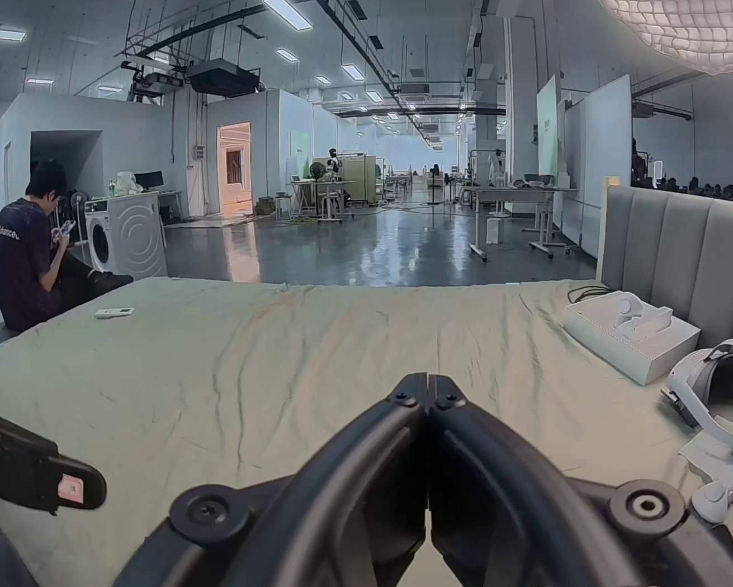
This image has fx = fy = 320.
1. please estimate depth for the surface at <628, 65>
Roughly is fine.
3.9 m
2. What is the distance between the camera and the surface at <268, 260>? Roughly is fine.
3.7 m
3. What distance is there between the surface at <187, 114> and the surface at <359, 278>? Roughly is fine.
6.8 m
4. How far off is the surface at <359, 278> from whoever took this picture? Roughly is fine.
2.9 m
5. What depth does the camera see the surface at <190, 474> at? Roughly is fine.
0.4 m
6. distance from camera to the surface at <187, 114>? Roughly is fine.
6.3 m
